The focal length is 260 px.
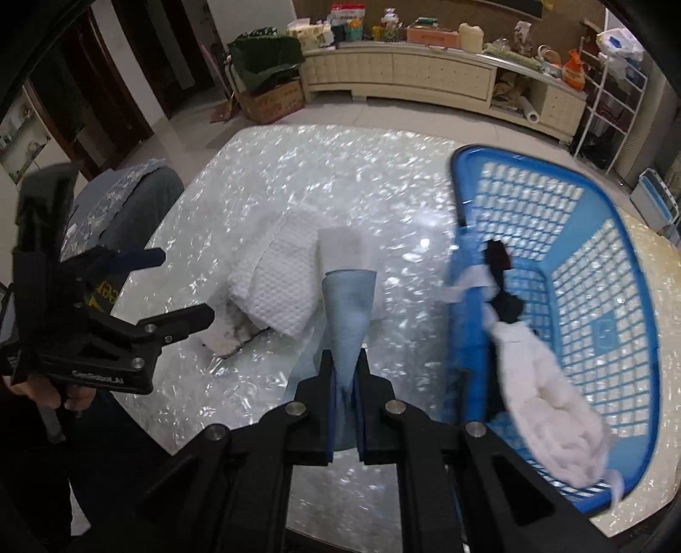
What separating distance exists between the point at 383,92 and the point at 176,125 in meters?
1.973

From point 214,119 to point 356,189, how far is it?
1.917 metres

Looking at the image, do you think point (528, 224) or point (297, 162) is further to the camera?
point (297, 162)

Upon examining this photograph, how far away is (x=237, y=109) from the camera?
145.6cm

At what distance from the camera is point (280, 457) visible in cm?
5.5

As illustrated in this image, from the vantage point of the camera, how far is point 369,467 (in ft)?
0.607

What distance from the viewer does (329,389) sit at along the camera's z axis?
0.089 meters

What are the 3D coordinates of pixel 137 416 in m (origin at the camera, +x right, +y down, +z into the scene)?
(-0.258, 0.159, 0.222)

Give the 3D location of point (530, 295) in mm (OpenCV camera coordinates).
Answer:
(204, 6, 229)

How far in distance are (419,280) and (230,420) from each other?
0.778 ft

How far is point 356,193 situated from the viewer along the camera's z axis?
1.059ft

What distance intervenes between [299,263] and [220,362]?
134 millimetres

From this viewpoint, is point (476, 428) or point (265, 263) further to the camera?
point (265, 263)

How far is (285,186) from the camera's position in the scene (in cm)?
34.9

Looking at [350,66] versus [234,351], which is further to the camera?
[350,66]

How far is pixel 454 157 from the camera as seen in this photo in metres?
0.149

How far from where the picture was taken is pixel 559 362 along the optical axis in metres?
0.187

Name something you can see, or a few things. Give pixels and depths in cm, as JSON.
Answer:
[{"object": "grey-blue cloth", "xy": [351, 306], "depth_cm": 10.9}]
